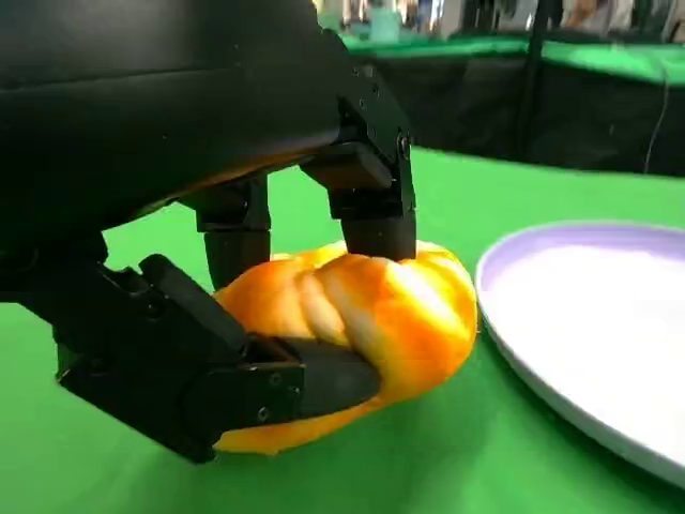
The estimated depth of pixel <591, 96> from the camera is 807 millimeters.
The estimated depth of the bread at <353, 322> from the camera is 116 millimeters.
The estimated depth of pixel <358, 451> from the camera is 153 millimeters.
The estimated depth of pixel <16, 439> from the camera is 160 millimeters.
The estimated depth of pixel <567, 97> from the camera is 826 millimeters.
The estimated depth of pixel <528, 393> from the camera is 176 millimeters.
